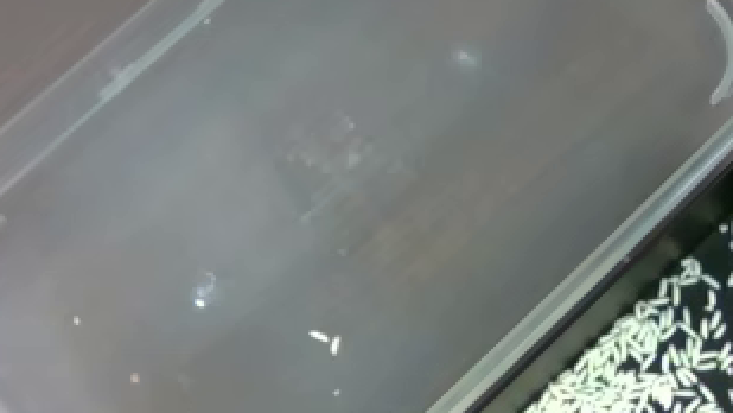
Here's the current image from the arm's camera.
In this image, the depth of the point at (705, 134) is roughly 24.0 cm.
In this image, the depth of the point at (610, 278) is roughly 14.9 cm.
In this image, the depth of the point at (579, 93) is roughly 25.3 cm.
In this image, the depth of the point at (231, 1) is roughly 29.2 cm.
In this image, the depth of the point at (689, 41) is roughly 24.7 cm.
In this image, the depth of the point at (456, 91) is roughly 26.4 cm.
